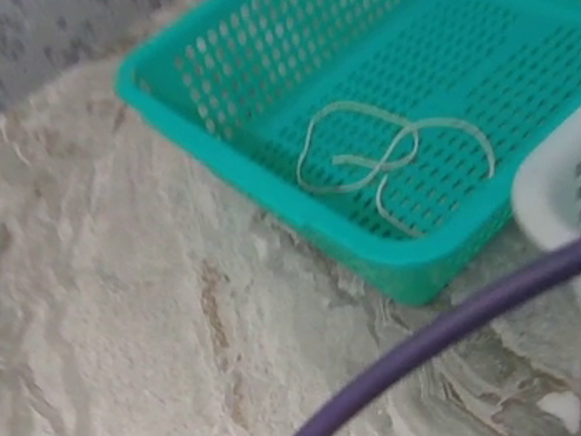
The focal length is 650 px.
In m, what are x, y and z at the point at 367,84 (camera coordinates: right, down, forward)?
(0.058, -0.104, 0.518)

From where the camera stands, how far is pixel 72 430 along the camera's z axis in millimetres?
375

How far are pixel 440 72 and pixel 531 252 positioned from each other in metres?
0.176

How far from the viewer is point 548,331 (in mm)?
362

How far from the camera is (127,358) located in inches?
15.80

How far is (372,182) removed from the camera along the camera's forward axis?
451 mm

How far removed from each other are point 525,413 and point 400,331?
7.7cm

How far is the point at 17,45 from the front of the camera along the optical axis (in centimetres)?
65.1

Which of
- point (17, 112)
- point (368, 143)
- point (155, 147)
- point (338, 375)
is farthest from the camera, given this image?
point (17, 112)

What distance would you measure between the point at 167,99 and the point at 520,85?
0.251m

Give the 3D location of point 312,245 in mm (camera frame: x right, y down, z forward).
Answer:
(13, 18, 431)

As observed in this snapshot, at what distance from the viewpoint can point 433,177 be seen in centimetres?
44.2

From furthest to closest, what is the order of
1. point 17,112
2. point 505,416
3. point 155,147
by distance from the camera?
point 17,112 → point 155,147 → point 505,416

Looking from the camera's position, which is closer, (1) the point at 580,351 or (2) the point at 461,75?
(1) the point at 580,351

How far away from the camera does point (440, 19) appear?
551 millimetres

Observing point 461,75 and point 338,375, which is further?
point 461,75

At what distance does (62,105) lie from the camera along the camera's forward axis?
59.3cm

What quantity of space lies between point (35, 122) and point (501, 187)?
44.5cm

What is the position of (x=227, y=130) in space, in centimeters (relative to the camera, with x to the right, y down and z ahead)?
(-4.8, -6.6, 48.9)

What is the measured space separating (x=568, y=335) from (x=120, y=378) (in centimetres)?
25.7

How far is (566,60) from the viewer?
0.488 meters

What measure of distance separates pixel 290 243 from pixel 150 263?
0.325 ft

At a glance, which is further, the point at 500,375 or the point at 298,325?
the point at 298,325
